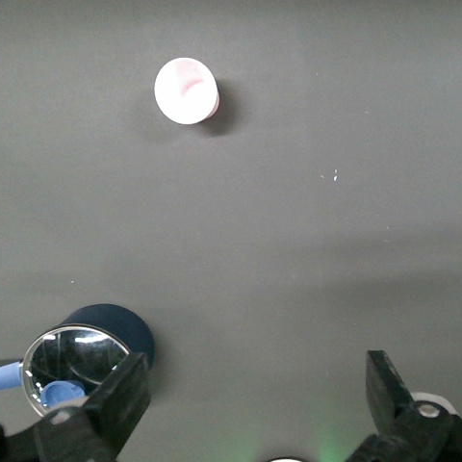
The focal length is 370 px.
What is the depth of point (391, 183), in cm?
55.9
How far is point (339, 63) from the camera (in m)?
0.521
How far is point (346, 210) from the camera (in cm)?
56.8
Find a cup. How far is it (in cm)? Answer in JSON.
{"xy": [186, 86], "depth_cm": 51.2}
